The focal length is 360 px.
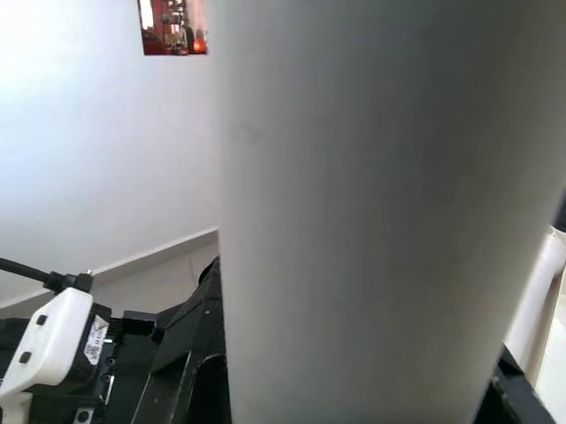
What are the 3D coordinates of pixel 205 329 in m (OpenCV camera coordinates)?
(-0.014, 0.023, 0.066)

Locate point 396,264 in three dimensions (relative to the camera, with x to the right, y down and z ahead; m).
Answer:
(0.016, 0.008, 0.051)

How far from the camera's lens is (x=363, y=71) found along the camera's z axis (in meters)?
0.04

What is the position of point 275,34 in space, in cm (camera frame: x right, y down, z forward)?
(-0.1, -2.1, 4.4)

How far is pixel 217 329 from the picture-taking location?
6.6 cm

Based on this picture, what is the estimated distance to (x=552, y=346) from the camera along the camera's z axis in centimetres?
28.2

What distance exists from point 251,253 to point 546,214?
1.73 inches

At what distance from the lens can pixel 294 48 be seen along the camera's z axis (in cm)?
4.4

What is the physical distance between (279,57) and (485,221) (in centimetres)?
3.5

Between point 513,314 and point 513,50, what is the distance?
0.146ft

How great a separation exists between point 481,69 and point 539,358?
0.32 m

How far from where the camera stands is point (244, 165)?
0.173 feet

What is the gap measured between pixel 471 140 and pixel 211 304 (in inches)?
2.14

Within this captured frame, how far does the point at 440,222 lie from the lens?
0.05 m

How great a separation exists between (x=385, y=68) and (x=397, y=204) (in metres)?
0.02

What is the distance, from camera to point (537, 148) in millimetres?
45

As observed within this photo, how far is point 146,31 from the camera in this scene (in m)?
1.03

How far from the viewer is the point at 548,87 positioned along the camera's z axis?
4.3cm
